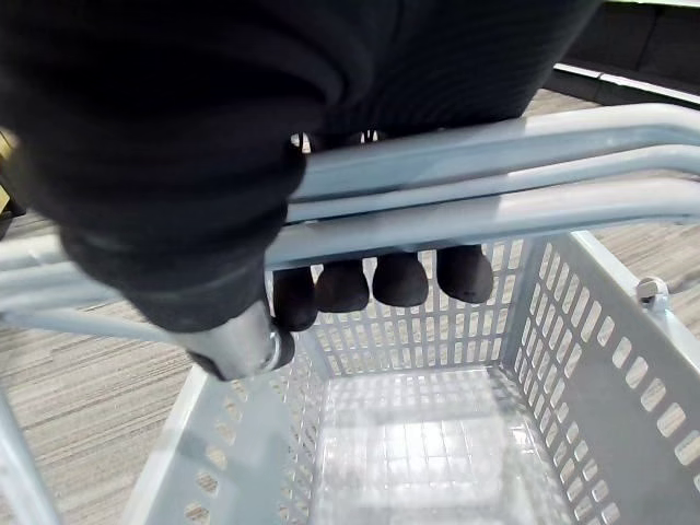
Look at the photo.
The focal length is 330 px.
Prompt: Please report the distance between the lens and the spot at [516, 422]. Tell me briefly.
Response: Close to 12.4 inches.

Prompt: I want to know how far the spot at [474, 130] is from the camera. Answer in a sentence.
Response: It's about 2.7 inches away.

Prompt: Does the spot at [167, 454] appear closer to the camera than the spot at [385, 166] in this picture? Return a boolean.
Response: False

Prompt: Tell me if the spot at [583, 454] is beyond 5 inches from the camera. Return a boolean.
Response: True

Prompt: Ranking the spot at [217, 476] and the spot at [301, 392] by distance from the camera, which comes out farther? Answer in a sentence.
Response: The spot at [301, 392] is farther.

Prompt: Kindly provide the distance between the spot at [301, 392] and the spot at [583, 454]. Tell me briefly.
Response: 9.0 inches or so.

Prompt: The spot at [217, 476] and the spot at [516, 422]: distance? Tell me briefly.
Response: Roughly 10.7 inches in a straight line.

